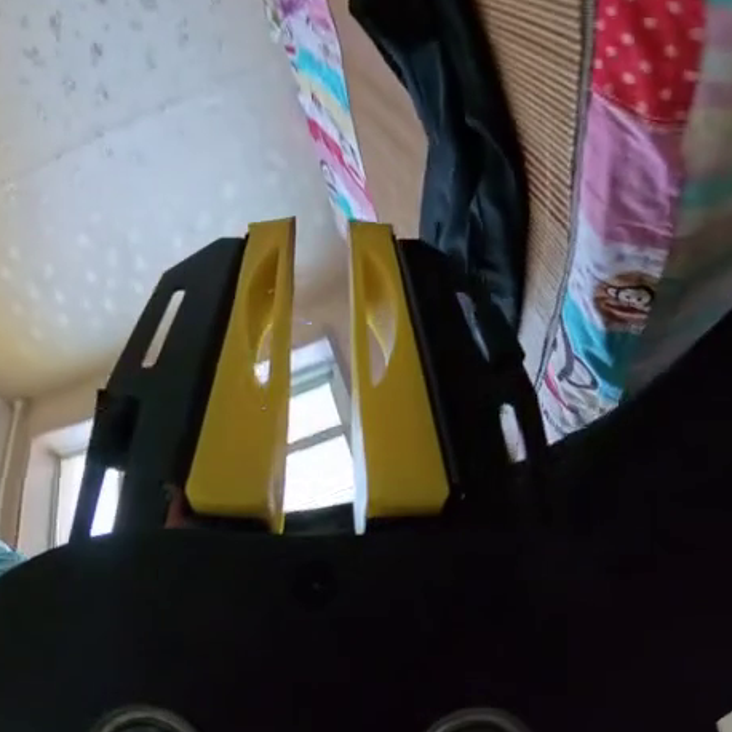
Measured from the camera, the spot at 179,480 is 6.7cm away.
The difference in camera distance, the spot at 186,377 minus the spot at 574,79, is -14.9cm.
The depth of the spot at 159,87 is 111.7cm.
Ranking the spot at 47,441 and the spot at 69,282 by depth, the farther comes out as the spot at 47,441.
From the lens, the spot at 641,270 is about 28.4cm away.
